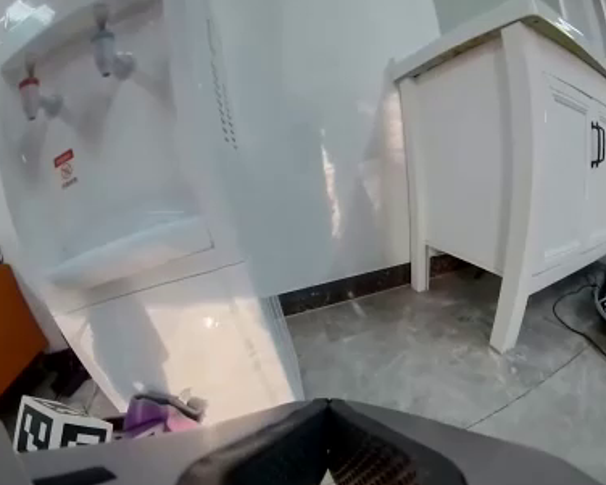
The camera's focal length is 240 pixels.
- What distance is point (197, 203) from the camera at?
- 25.4 cm
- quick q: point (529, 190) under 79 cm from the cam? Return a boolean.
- true
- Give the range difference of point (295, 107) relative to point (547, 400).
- 38.5 cm
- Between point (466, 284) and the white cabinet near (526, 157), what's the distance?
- 58.2 cm
